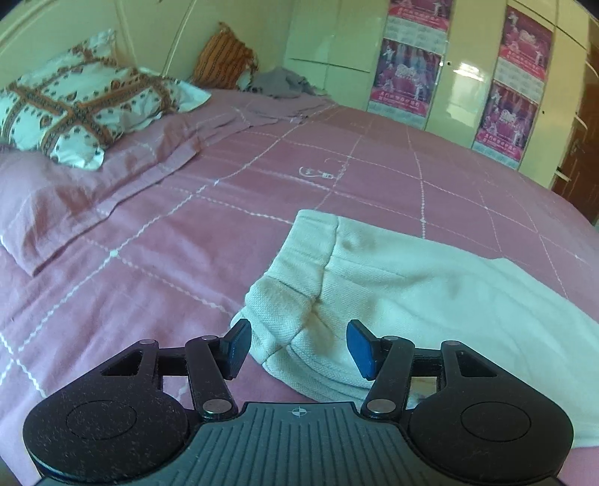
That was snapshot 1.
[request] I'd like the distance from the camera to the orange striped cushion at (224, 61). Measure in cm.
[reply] I'd say 76.1 cm.
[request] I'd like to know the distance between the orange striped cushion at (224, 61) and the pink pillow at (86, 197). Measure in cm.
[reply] Around 77.1 cm.
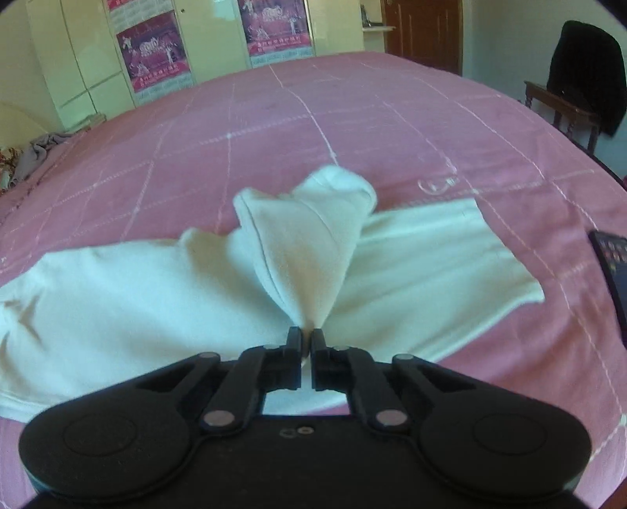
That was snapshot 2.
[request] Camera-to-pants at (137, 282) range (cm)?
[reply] Maybe 26.7 cm.
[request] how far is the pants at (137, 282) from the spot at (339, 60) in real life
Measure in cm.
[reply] approx 107.3 cm
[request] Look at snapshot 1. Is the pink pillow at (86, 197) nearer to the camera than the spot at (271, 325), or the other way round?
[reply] The spot at (271, 325).
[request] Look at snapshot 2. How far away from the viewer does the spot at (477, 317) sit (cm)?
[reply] 19.7 cm, roughly.
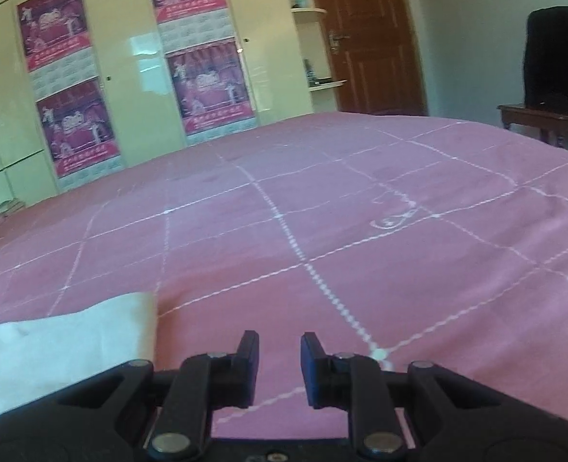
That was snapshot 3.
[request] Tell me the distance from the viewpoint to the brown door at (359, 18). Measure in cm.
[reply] Roughly 231.7 cm.
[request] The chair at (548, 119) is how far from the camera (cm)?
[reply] The camera is 129.7 cm from the chair at (548, 119).
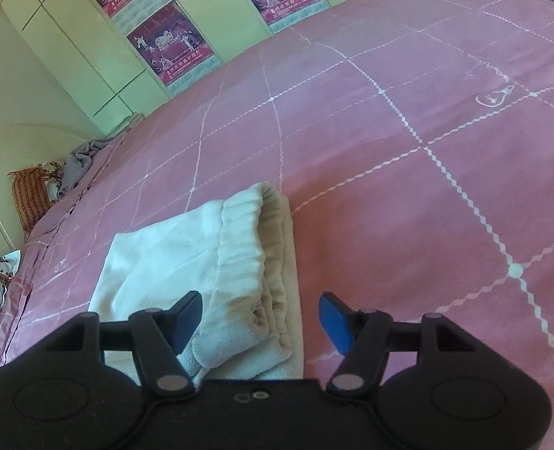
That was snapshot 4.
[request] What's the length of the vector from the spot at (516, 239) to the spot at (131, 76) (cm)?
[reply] Around 206.3 cm.
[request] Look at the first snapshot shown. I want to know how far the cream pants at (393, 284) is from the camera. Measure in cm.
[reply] About 24.6 cm.
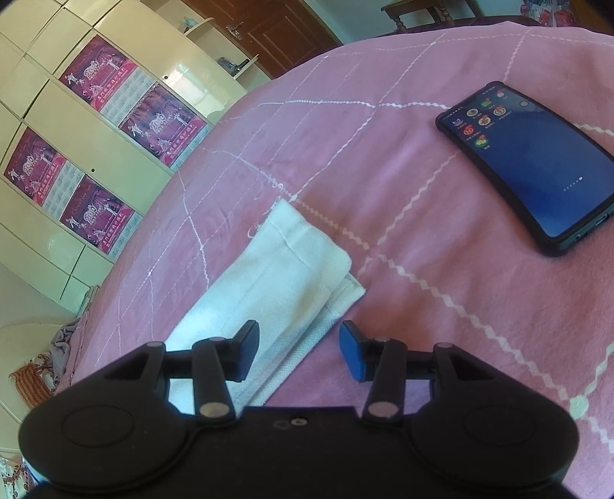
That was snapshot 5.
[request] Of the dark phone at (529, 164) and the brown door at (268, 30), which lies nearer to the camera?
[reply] the dark phone
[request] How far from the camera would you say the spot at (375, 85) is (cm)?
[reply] 32.2 cm or so.
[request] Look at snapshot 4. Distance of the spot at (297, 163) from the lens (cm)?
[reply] It's roughly 32.5 cm from the lens.
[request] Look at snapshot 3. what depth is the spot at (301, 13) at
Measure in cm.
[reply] It's about 191.0 cm away.
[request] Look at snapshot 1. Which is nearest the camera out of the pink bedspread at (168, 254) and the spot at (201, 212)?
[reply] The pink bedspread at (168, 254) is closest.
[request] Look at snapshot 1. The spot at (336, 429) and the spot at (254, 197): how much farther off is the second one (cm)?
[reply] Roughly 30.7 cm farther from the camera.
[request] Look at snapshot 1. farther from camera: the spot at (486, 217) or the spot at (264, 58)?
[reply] The spot at (264, 58) sits farther back.
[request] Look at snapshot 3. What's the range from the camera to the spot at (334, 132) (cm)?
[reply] I'd estimate 85.3 cm.
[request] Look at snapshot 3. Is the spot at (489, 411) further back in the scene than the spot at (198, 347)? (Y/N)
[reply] N.
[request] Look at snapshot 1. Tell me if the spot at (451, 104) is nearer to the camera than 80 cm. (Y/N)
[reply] N.
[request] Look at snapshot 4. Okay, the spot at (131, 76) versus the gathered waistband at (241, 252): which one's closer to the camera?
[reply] The gathered waistband at (241, 252), I think.
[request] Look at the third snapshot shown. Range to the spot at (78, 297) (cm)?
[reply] It's 37.0 cm away.
